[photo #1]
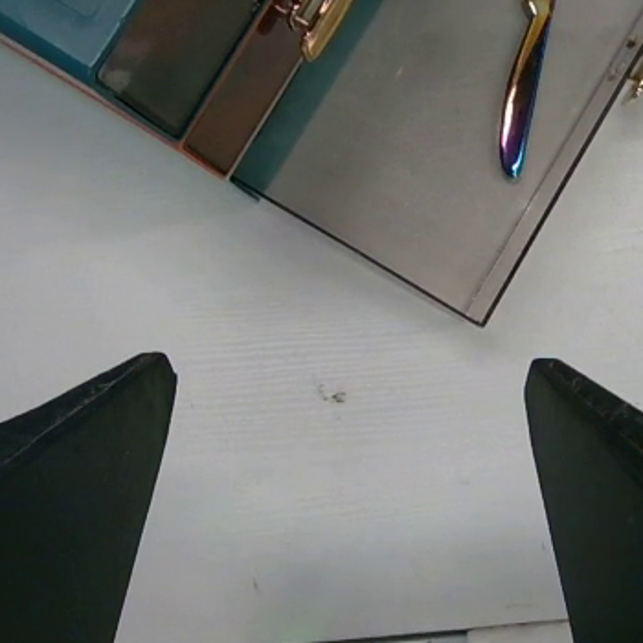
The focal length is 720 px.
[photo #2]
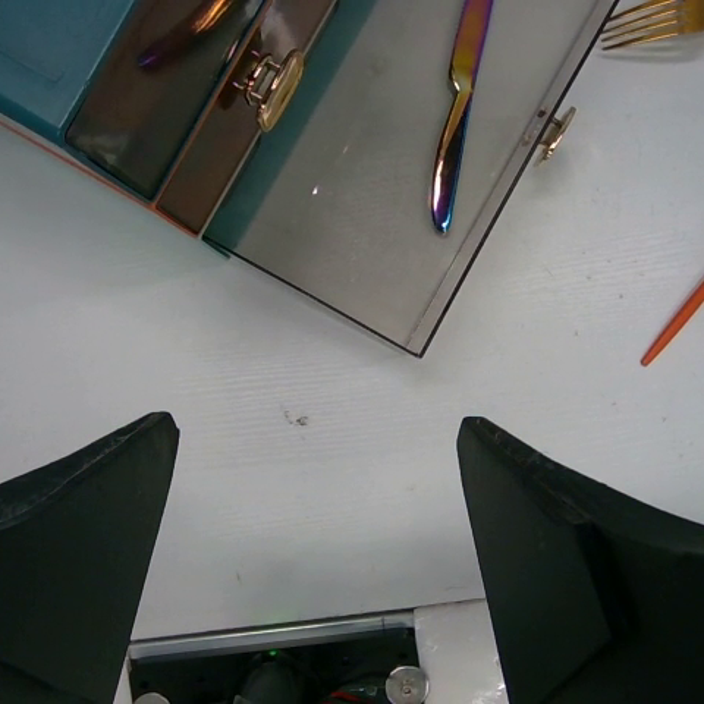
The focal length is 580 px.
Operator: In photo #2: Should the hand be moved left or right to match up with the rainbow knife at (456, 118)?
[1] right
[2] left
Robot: [1]
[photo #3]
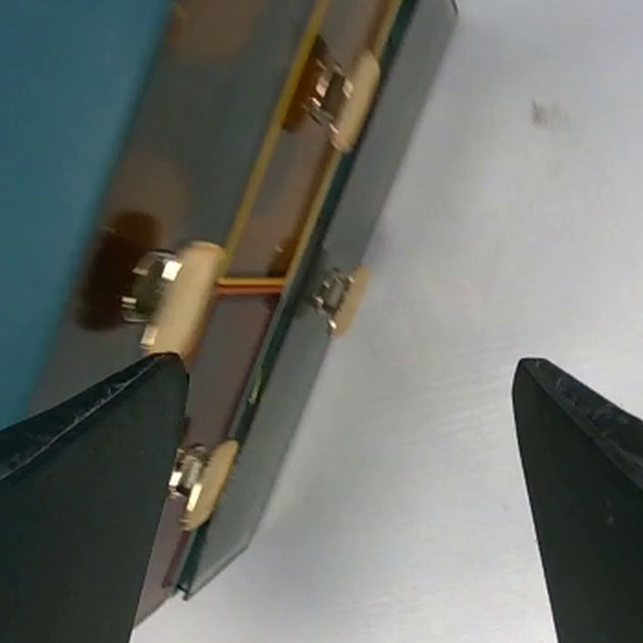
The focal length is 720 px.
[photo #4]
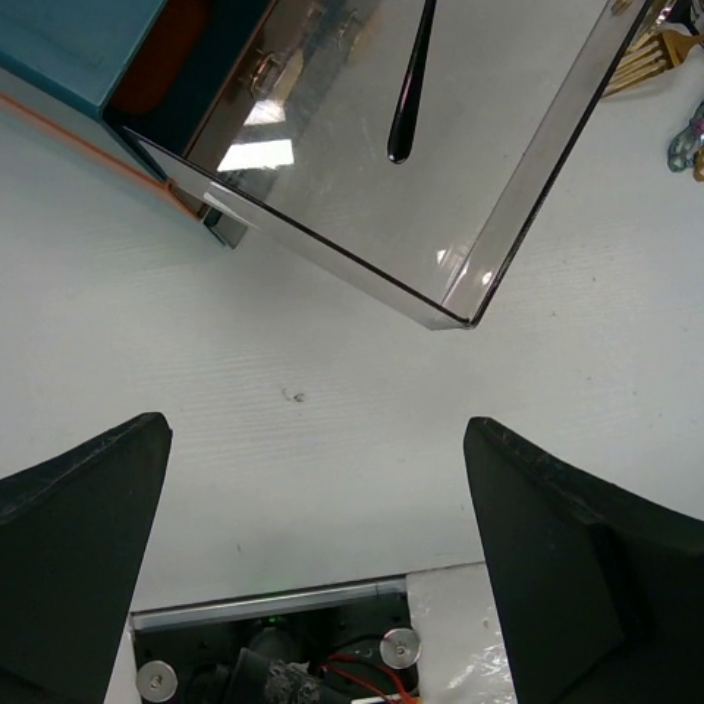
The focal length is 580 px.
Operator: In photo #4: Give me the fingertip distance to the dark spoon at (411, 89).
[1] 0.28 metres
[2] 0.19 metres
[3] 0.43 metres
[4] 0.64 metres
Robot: [2]
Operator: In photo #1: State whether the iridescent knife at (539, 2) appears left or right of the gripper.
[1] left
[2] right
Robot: [2]
